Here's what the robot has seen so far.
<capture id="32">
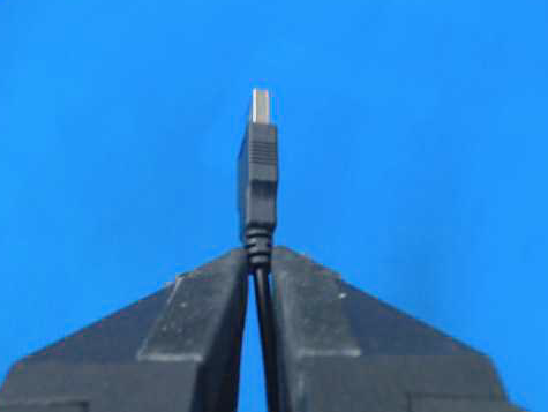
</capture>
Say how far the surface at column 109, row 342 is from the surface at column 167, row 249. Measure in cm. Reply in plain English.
The Euclidean distance from the surface at column 109, row 342 to the surface at column 167, row 249 measures 14.5cm.
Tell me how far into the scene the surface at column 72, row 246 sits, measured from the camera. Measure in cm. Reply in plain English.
Seen from the camera, the surface at column 72, row 246 lies at a depth of 24.3cm.
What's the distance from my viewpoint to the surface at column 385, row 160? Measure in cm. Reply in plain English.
Along the camera's viewing axis, the surface at column 385, row 160 is 26.8cm out.
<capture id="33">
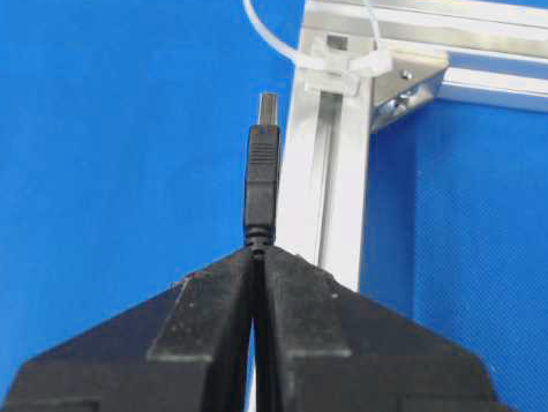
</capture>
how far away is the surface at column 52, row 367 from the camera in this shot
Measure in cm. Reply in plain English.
The distance between the lens and the surface at column 52, row 367 is 9.1cm.
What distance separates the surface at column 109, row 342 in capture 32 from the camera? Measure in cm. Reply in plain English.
Along the camera's viewing axis, the surface at column 109, row 342 in capture 32 is 9.9cm out.
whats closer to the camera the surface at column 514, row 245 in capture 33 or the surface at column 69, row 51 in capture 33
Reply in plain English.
Of the surface at column 514, row 245 in capture 33 and the surface at column 69, row 51 in capture 33, the shallower in depth is the surface at column 514, row 245 in capture 33.
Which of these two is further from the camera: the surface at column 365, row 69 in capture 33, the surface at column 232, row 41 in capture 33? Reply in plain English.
Between the surface at column 365, row 69 in capture 33 and the surface at column 232, row 41 in capture 33, the one lying at greater depth is the surface at column 232, row 41 in capture 33.
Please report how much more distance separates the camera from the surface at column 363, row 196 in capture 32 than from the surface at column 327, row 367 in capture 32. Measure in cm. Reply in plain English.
The range offset of the surface at column 363, row 196 in capture 32 beyond the surface at column 327, row 367 in capture 32 is 18.0cm.
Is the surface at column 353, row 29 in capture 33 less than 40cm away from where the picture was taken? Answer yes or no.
Yes.
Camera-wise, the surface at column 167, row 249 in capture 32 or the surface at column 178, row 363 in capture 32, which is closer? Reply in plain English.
Of the surface at column 167, row 249 in capture 32 and the surface at column 178, row 363 in capture 32, the shallower in depth is the surface at column 178, row 363 in capture 32.
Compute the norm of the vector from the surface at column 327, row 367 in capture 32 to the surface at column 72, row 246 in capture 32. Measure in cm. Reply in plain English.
The real-world distance between the surface at column 327, row 367 in capture 32 and the surface at column 72, row 246 in capture 32 is approximately 17.8cm.
